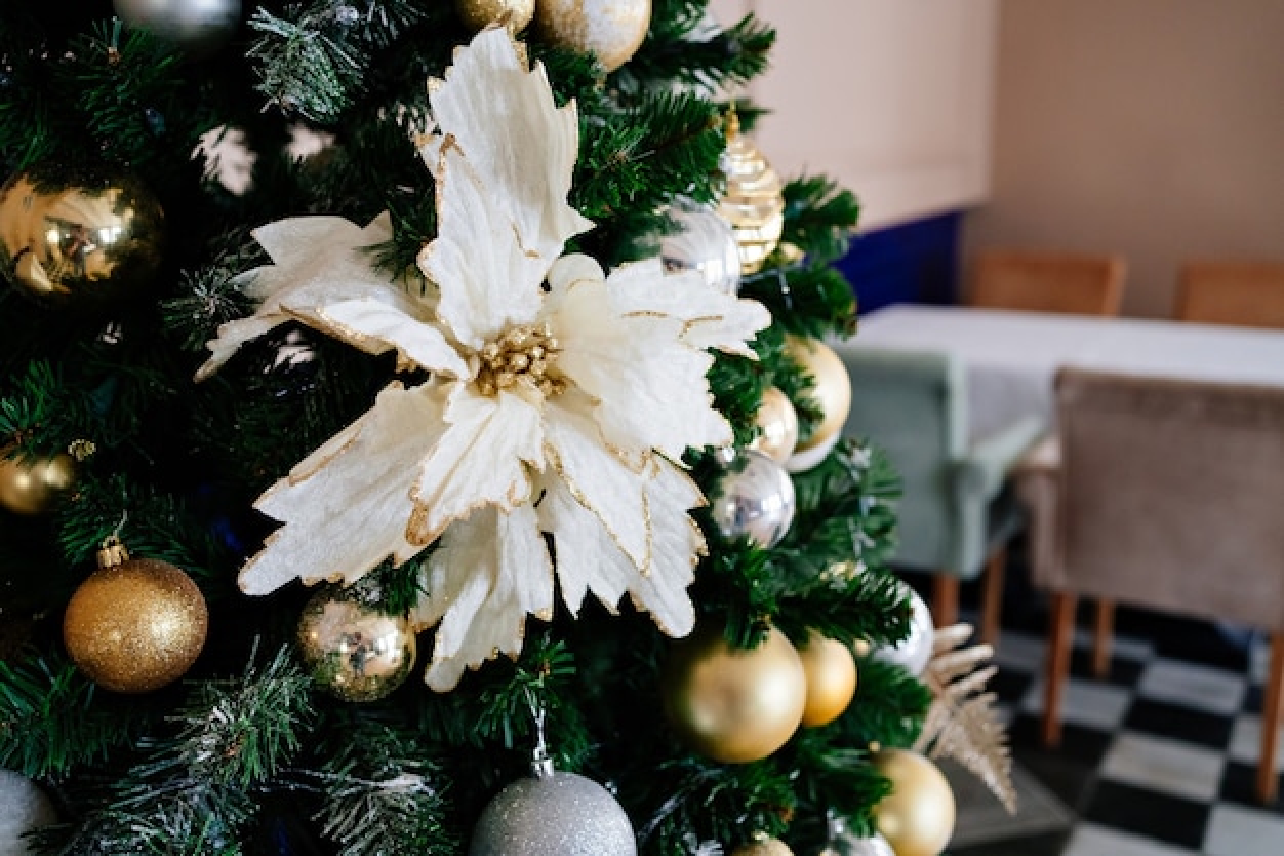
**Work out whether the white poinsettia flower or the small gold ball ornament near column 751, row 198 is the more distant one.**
The small gold ball ornament

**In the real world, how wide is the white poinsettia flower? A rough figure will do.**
0.29 meters

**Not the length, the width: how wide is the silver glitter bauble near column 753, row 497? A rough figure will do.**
0.06 meters

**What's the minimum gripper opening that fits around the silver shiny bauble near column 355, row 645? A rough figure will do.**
0.06 meters

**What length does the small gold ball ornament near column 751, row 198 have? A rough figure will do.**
0.09 meters

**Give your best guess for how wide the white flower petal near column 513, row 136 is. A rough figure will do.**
0.07 meters

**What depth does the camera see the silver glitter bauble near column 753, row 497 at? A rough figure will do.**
0.95 meters

